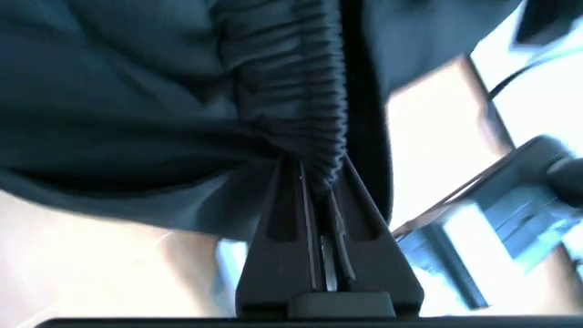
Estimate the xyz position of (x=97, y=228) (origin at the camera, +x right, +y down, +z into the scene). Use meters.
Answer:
(-0.706, 0.234, 1.084)

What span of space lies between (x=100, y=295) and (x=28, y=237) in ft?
1.05

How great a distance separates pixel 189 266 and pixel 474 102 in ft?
5.06

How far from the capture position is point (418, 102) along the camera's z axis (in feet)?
4.67

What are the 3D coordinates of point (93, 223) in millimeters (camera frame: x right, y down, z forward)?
(-718, 217, 1082)

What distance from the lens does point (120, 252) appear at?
3.608ft

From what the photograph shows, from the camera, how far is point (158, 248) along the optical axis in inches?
44.53

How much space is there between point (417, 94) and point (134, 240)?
4.573ft

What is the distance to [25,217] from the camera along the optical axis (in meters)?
1.03

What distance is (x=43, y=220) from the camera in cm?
104.4

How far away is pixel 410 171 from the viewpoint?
139.3 cm

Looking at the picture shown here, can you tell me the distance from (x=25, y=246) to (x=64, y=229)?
0.13 meters

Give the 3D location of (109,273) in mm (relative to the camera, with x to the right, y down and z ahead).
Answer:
(-662, 403, 1087)

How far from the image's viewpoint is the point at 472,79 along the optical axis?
1492mm

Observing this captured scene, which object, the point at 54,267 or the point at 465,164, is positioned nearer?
the point at 54,267

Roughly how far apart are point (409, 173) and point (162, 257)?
112.8 centimetres

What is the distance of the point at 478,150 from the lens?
148.0 cm

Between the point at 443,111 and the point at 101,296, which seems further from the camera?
the point at 443,111

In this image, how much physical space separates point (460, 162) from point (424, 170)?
0.675ft

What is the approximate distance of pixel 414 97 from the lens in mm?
1422
